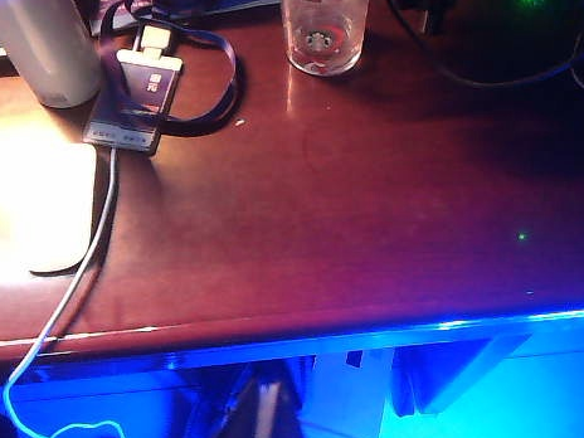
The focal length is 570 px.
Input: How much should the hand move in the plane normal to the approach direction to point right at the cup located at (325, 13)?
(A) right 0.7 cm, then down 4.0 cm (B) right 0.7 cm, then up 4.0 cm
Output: A
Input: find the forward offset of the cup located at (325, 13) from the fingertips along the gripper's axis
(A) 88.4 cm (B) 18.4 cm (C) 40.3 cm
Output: C
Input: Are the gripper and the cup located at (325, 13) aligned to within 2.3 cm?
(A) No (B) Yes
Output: A
